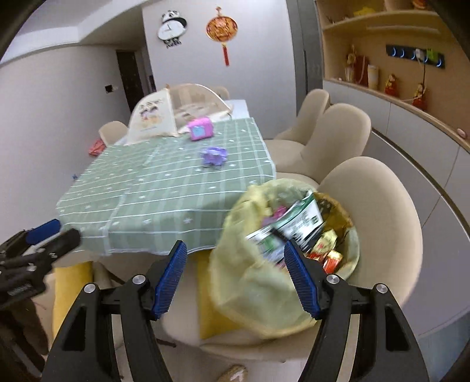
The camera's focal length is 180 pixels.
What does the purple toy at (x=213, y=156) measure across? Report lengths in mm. About 77 mm across.
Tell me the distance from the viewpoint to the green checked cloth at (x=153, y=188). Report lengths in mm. 481 mm, roughly.
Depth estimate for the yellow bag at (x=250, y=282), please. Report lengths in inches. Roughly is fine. That's 8 in.
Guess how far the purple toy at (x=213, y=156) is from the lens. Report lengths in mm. I'd estimate 498 mm.
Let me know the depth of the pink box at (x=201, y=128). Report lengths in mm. Maybe 674 mm.
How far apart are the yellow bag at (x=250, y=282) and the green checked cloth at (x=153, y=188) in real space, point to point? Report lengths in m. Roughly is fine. They're about 0.39 m apart.
